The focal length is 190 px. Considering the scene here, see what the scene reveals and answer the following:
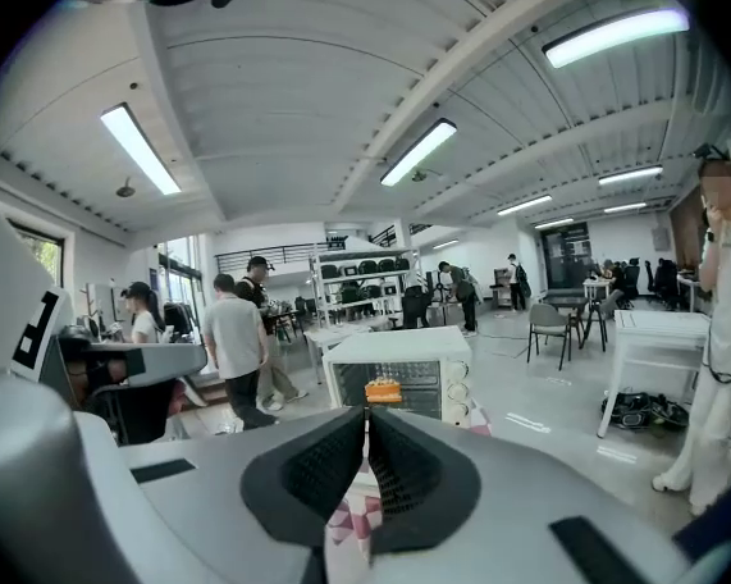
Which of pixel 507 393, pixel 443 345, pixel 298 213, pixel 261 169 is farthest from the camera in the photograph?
pixel 298 213

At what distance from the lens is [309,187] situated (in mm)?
2715

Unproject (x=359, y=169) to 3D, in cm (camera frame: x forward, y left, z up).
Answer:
(234.2, 8.9, 162.4)

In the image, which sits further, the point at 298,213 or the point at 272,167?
the point at 298,213

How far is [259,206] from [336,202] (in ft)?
4.303

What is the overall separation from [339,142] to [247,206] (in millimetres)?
1833

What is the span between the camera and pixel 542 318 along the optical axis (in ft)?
5.512

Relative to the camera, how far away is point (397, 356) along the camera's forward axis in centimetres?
48.4

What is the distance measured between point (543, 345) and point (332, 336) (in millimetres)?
3144

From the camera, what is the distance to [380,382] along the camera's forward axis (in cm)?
55.4

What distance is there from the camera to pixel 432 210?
391.7 cm

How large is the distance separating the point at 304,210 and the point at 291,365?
2830mm

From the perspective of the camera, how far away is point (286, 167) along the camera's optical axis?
83.67 inches

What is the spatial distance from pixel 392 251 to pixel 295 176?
6.687ft

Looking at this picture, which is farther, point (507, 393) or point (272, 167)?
point (272, 167)

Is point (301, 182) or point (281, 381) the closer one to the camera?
point (281, 381)

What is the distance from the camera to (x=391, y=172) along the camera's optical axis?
2096mm

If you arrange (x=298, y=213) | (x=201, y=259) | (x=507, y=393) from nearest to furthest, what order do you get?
(x=507, y=393), (x=298, y=213), (x=201, y=259)

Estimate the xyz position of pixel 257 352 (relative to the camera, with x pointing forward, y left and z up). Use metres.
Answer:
(1.524, 0.959, -0.526)

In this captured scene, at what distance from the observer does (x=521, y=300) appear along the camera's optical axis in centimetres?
456.3

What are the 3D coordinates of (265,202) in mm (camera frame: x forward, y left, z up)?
(2815, 1615, 1467)

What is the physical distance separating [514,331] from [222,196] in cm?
550.4

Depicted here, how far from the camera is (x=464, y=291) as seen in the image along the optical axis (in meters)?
3.500
